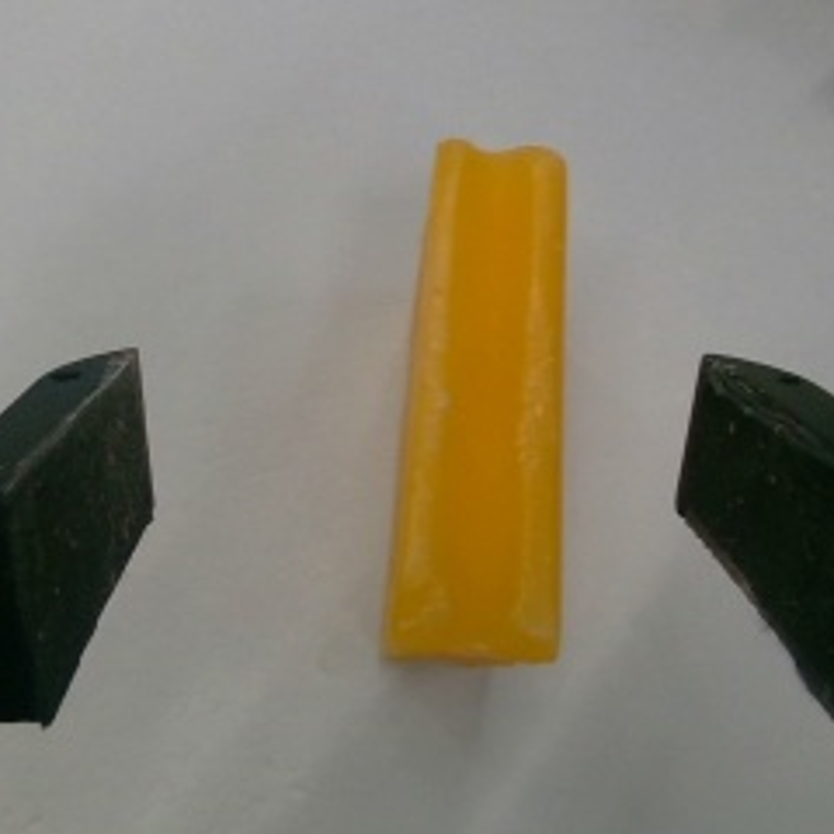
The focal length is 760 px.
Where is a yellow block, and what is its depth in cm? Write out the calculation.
Location: (484, 401)
Edges: (407, 400), (560, 402)
Size in the image = √((560 - 407)² + (402 - 400)²) = 153 px
True size ≈ 2.9 cm
Depth = focal length × true size / size in the image = 760 × 2.9 / 153 = 14.4 cm
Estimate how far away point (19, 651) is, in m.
0.073
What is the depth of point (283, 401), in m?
0.214
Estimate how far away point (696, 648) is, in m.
0.191
